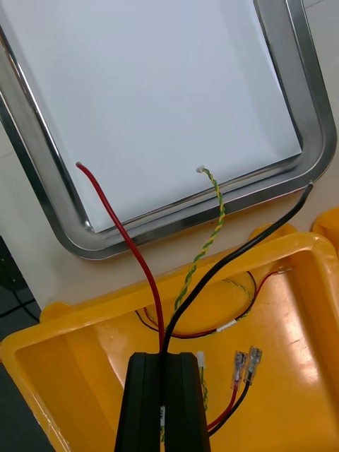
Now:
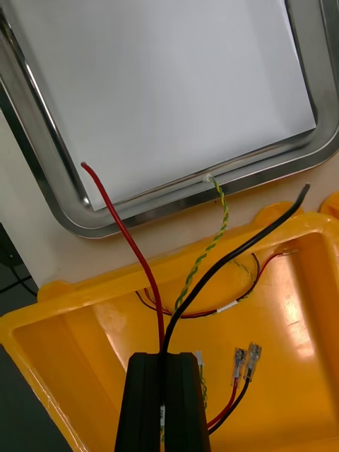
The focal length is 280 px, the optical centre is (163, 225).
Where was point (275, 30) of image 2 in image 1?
[259, 66]
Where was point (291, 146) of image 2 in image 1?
[280, 169]
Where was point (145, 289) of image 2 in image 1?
[144, 309]
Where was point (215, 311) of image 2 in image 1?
[215, 330]
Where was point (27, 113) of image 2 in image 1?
[33, 143]
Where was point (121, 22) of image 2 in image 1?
[121, 62]
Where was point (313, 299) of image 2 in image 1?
[310, 316]
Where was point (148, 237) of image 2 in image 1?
[148, 258]
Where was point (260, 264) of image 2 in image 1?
[257, 283]
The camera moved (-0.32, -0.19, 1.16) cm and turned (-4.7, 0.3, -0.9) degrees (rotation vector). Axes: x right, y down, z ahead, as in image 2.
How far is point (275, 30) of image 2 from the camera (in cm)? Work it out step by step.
Same point in image 1: (259, 66)
Lens distortion: too large to triangulate
Depth by eye ~ 21.7 cm
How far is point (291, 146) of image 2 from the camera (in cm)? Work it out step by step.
Same point in image 1: (280, 169)
Lens distortion: small
Without the rotation = (280, 169) rotated by (4.7, -0.3, 0.9) degrees = (282, 147)
Disparity in x = 282 - 291 = -9 px, too small to triangulate
Depth by eye ~ 23.7 cm
